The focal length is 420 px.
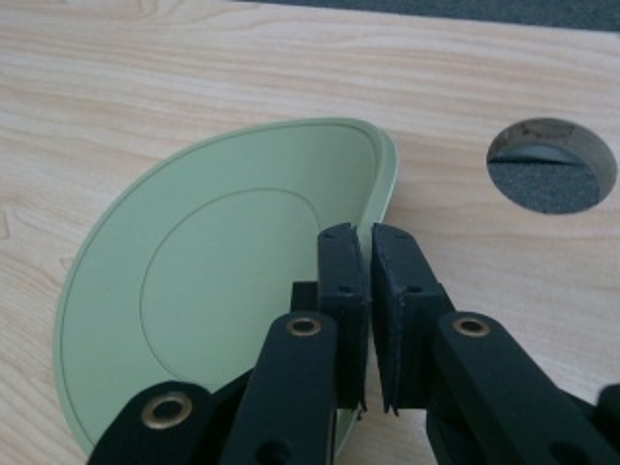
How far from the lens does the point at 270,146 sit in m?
0.195

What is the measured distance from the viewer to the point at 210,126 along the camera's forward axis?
8.68 inches

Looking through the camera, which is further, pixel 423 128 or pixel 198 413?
pixel 423 128

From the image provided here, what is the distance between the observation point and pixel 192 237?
0.615 feet

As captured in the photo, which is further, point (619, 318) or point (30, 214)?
point (30, 214)

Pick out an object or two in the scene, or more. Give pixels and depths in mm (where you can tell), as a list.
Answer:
- wooden table (107, 88): 253 mm
- plate (206, 291)

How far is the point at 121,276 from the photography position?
18.3cm

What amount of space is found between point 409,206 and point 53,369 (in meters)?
0.160

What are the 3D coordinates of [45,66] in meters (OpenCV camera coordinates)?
(-0.170, -0.107, 0.275)

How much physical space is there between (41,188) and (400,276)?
21.3cm

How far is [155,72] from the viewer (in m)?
0.250

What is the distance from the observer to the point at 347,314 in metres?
0.079

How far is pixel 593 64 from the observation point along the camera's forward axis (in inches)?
7.53

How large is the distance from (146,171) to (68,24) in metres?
0.162

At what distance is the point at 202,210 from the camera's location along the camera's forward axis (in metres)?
0.192

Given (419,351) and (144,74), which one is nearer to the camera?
(419,351)

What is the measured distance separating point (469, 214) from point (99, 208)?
0.173m

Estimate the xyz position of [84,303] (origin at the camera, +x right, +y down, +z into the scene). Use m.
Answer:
(-0.094, 0.030, 0.179)
